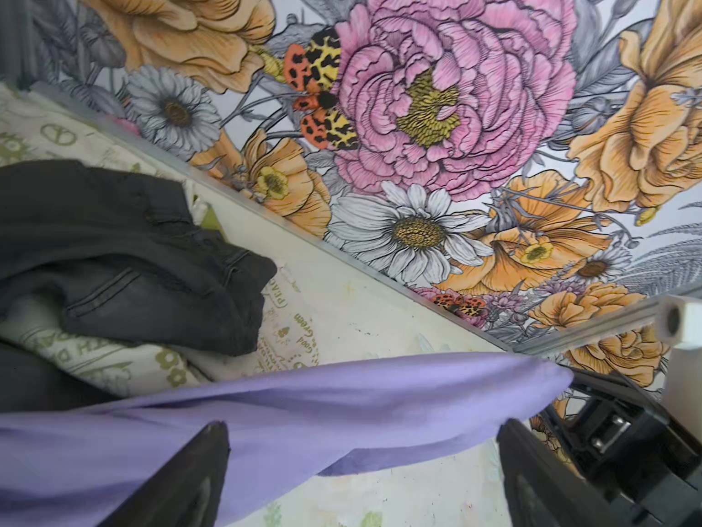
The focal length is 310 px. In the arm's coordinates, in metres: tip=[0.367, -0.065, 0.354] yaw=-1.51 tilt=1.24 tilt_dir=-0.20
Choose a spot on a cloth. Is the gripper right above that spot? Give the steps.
Cloth: pixel (383, 412)
Going straight down, the gripper lands at: (152, 509)
Gap right in the image ≈ 0.077 m
Gap up in the image ≈ 0.037 m
Image right, in the arm's axes = (cos(yaw), sin(yaw)) = (cos(-1.51), sin(-1.51)) = (0.061, -0.998)
Image up, in the arm's axes = (-sin(yaw), cos(yaw)) = (0.998, 0.061)
Move = gap right * image right + gap up * image up = 0.077 * (0.061, -0.998) + 0.037 * (0.998, 0.061) = (0.042, -0.075) m
Goal = tip + move = (0.367, -0.065) + (0.042, -0.075) = (0.409, -0.140) m
Length of the move = sqrt(0.042^2 + (-0.075)^2) = 0.086 m
Lined up (within 0.02 m)? 0.086 >= 0.02, so no
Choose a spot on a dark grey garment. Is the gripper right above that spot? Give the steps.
Dark grey garment: pixel (39, 385)
Going straight down, the gripper lands at: (152, 509)
Gap right in the image ≈ -0.111 m
Gap up in the image ≈ 0.055 m
Image right, in the arm's axes = (cos(yaw), sin(yaw)) = (cos(-1.51), sin(-1.51)) = (0.061, -0.998)
Image up, in the arm's axes = (-sin(yaw), cos(yaw)) = (0.998, 0.061)
Move = gap right * image right + gap up * image up = -0.111 * (0.061, -0.998) + 0.055 * (0.998, 0.061) = (0.048, 0.114) m
Goal = tip + move = (0.367, -0.065) + (0.048, 0.114) = (0.415, 0.049) m
Length of the move = sqrt(0.048^2 + 0.114^2) = 0.124 m
Lined up (within 0.02 m)? 0.124 >= 0.02, so no
